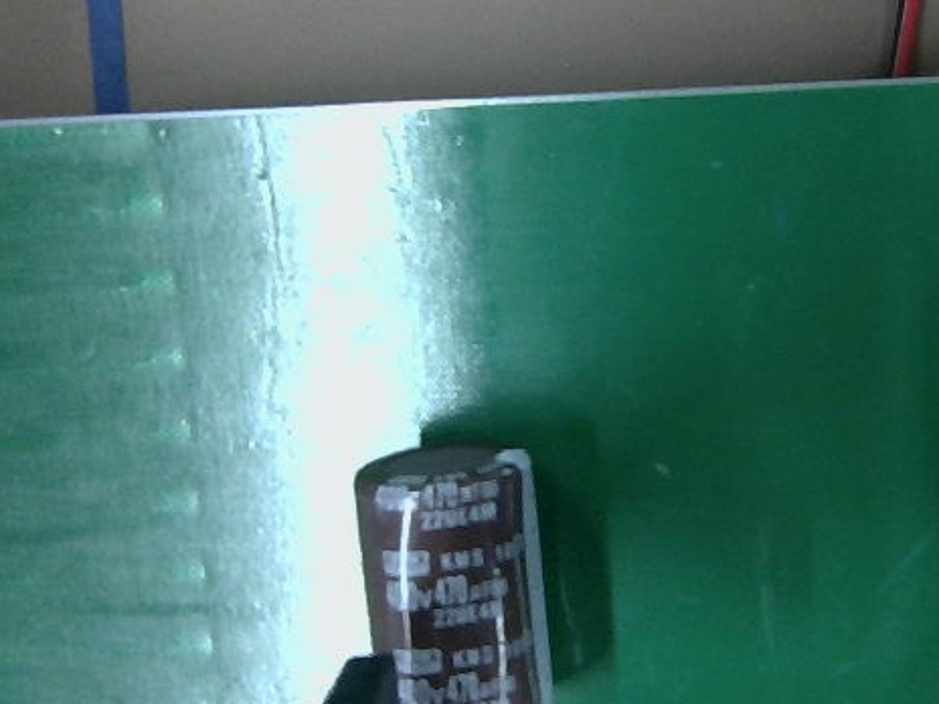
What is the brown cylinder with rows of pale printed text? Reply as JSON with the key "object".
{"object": "capacitor"}
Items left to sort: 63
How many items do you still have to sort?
63 items
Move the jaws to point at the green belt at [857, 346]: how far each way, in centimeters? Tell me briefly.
Adjust 3.2 centimetres to the right and 5.5 centimetres up.
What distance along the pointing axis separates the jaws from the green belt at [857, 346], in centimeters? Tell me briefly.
The green belt at [857, 346]: 0.5 centimetres.
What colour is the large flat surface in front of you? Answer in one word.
Green
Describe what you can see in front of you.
A cylindrical component with printed markings lies on a smooth, shiny surface, with a dark shape beside it at the bottom edge of the view. A bright band of reflected light runs down the surface to the left of centre. Beyond the far edge there is a plain brownish area with a blue strip on one side and a red strip on the other.
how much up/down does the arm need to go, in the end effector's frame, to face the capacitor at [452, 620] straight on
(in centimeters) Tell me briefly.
Just 1.1 centimetres up.
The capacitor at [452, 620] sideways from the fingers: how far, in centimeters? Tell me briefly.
Around 3.6 centimetres to the left.
